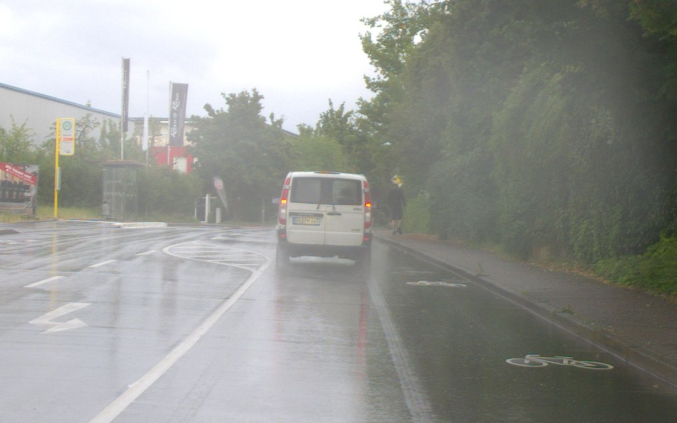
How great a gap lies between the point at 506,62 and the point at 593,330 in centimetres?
2918

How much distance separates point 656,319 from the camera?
898 inches

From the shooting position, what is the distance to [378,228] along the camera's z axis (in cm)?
3561

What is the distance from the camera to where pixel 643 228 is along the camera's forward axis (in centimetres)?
3130

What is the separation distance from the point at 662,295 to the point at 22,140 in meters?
53.3

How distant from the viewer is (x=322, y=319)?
35632 millimetres

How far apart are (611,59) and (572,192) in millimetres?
9473

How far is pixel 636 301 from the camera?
2613 centimetres

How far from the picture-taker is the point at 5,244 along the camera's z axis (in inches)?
1558

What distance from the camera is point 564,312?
78.1 ft

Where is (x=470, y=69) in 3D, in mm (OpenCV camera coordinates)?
(3522, -3772, 50605)

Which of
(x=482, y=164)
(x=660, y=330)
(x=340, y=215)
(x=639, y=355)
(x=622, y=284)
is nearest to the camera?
(x=639, y=355)

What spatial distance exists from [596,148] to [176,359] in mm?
15718

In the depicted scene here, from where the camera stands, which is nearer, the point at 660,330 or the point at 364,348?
the point at 660,330

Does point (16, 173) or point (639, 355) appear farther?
point (16, 173)

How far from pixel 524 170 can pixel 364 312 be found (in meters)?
10.7

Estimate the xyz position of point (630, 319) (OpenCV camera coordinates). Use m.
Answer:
(3.50, 1.28, 22.80)

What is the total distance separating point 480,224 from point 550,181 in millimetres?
12005

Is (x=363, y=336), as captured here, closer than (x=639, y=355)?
No

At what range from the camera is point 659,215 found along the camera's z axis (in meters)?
31.0

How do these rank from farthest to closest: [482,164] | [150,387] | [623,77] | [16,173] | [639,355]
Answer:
[16,173] > [482,164] > [623,77] > [639,355] > [150,387]

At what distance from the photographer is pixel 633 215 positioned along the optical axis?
3155 centimetres

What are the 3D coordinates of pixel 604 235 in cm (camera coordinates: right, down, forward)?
(474, 42, 3393)
